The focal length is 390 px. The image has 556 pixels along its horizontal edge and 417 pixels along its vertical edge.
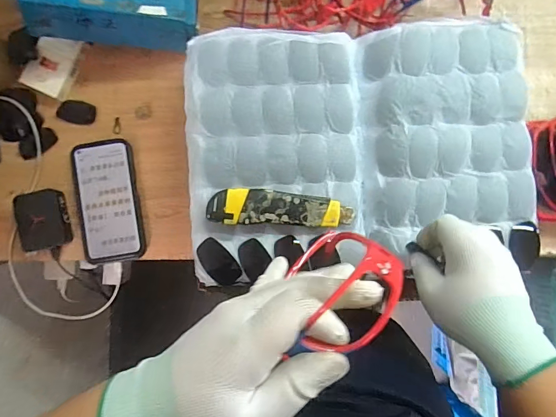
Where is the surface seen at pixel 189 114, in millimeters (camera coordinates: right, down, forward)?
(-99, -105, 438)

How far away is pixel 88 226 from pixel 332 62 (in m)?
0.38

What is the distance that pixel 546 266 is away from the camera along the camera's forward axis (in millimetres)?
604

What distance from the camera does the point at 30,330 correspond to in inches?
30.69

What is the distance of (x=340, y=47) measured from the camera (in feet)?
1.47

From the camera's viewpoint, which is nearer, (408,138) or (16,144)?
(408,138)

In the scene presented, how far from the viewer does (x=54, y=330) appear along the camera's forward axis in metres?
0.84

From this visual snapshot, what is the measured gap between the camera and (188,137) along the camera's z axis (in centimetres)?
43.7

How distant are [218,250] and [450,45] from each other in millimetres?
352

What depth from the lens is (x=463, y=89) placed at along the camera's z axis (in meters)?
0.44

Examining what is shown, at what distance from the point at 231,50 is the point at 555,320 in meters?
0.60

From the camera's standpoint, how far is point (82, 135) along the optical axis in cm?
54.9

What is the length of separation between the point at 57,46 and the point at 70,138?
0.13m

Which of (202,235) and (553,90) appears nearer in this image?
(202,235)

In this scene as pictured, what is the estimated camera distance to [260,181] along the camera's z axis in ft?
1.46

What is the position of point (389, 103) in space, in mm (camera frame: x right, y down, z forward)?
(127, -119, 447)

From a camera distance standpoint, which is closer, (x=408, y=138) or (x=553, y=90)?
(x=408, y=138)

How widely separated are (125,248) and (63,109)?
21.4 centimetres

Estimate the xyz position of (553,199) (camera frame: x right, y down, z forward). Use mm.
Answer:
(359, -12, 512)

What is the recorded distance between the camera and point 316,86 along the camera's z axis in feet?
1.48

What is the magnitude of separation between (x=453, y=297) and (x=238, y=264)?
0.22m
